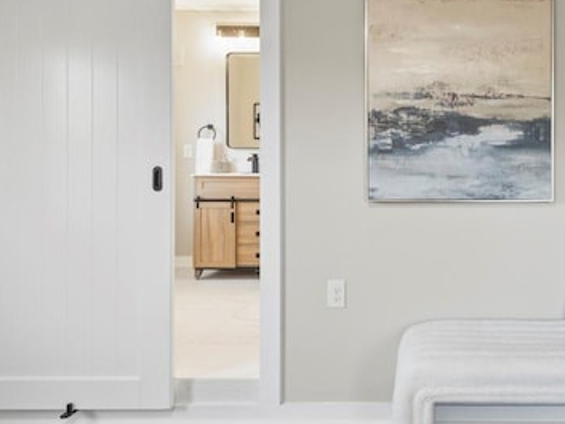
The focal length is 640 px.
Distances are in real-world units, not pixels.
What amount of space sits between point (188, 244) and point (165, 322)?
142 inches

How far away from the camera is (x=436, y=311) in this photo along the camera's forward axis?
2.80m

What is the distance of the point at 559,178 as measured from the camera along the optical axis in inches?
106

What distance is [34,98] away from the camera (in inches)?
115

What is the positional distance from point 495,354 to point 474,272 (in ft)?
1.98

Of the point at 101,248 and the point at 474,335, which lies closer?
the point at 474,335

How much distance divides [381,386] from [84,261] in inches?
55.8

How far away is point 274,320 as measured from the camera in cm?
286

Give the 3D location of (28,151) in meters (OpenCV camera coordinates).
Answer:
(-1.10, -0.27, 2.93)

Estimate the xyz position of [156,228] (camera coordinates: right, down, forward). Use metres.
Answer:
(-0.54, 0.07, 2.88)

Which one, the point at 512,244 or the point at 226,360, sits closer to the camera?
the point at 512,244

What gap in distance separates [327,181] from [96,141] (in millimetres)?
1017

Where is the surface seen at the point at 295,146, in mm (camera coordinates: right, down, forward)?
(61, -293, 2839)

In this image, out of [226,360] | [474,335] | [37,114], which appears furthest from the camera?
[226,360]

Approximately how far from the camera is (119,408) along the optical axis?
2.94 m

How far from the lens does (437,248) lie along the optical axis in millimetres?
2784

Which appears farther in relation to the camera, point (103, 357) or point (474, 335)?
point (103, 357)

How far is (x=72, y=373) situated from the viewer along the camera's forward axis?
2.96m

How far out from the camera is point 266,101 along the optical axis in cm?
281

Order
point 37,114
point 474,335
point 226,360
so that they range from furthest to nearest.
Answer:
point 226,360, point 37,114, point 474,335

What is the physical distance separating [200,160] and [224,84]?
2.65 ft

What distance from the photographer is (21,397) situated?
9.77 feet

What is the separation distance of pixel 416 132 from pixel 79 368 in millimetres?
1800
